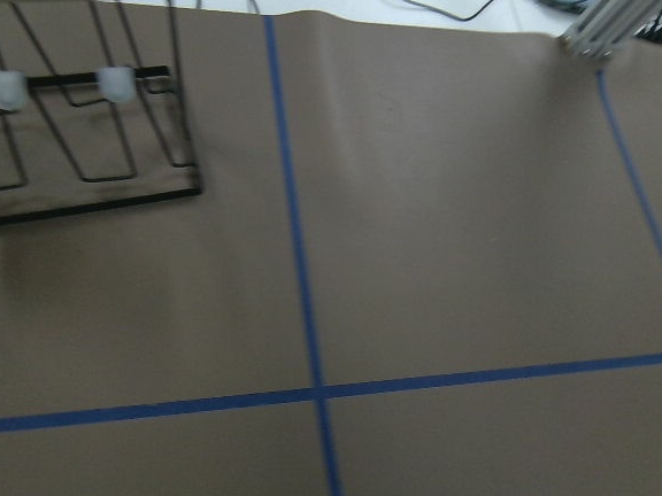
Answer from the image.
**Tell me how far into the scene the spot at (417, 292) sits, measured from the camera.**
I'd estimate 50.1 cm.

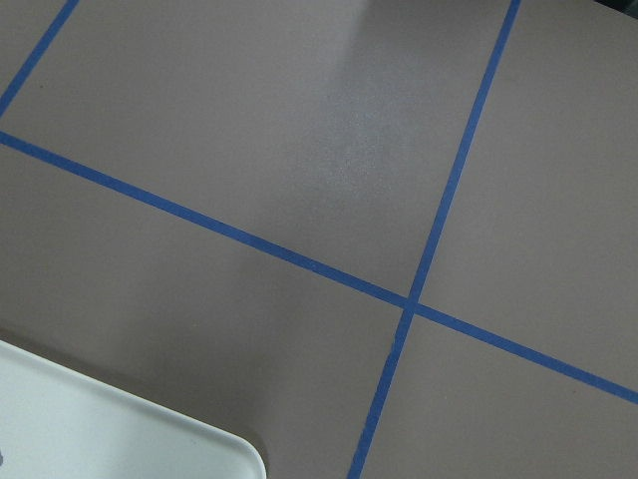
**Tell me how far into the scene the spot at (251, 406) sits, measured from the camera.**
I'd estimate 37.5 cm.

